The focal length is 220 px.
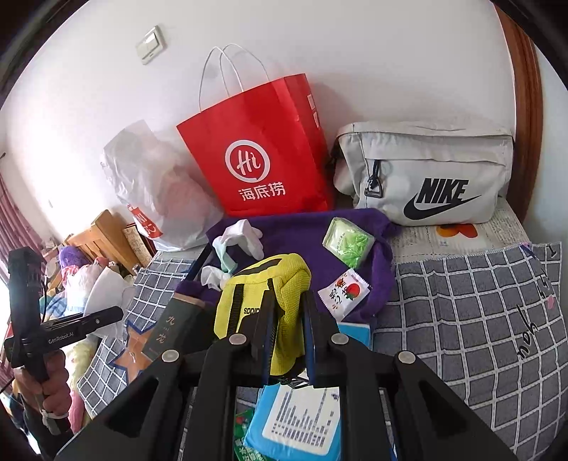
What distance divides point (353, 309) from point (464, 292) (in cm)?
16.5

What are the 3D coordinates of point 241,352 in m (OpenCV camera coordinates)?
(-0.017, 0.040, 0.070)

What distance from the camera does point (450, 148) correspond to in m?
0.243

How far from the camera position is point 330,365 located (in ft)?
0.220

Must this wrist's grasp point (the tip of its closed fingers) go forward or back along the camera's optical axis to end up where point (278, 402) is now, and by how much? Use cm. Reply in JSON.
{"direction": "forward", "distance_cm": 3.6}

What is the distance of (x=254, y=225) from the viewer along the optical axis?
1.450 feet

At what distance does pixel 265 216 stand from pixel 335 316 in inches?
9.79

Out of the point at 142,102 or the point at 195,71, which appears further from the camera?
the point at 142,102

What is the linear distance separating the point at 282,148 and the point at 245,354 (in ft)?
1.039

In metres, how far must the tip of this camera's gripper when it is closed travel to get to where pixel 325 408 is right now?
0.117

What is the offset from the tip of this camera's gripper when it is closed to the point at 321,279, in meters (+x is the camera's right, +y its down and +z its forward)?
(0.047, 0.021, 0.194)

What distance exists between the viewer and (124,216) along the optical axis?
30.71 inches

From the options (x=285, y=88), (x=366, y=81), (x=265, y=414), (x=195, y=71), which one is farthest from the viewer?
(x=195, y=71)

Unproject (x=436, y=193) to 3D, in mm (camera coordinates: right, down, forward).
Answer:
(228, -74, 277)

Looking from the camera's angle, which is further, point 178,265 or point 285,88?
point 178,265

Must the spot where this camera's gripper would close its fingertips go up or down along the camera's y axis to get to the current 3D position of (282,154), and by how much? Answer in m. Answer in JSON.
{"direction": "up", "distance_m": 0.176}

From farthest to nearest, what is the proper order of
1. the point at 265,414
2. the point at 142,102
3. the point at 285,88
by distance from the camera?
1. the point at 142,102
2. the point at 285,88
3. the point at 265,414

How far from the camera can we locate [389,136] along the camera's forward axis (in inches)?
10.76

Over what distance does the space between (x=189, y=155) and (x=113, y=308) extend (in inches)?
16.85

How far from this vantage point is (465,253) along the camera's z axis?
0.262m

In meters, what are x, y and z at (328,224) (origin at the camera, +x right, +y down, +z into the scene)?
(0.069, -0.029, 0.381)

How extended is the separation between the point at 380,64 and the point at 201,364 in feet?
1.528

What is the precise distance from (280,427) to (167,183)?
45.2cm

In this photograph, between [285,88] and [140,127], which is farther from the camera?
[140,127]

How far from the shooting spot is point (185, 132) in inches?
13.29

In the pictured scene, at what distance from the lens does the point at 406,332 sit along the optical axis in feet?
0.728

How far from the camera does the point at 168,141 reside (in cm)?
47.0
